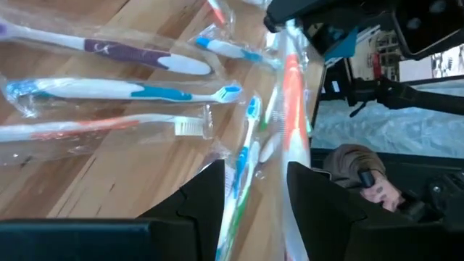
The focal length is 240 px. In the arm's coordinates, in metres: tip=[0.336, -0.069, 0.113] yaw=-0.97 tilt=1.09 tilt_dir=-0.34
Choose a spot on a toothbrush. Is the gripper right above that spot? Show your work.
Toothbrush: pixel (175, 62)
Going straight down, the gripper lands at: (128, 175)
Gap right in the picture ≈ 0.024 m
Gap up in the picture ≈ 0.092 m
Picture right, in the arm's axes = (cos(yaw), sin(yaw)) = (cos(-0.97), sin(-0.97)) = (0.565, -0.825)
Picture up, in the arm's axes = (-sin(yaw), cos(yaw)) = (0.825, 0.565)
Move = gap right × picture right + gap up × picture up = 0.024 × (0.565, -0.825) + 0.092 × (0.825, 0.565) = (0.089, 0.032) m
New position = tip + move = (0.336, -0.069) + (0.089, 0.032) = (0.425, -0.037) m
Length of the move = √(0.089² + 0.032²) = 0.095 m
Lined up (within 0.02 m)? 0.095 ≥ 0.02, so no
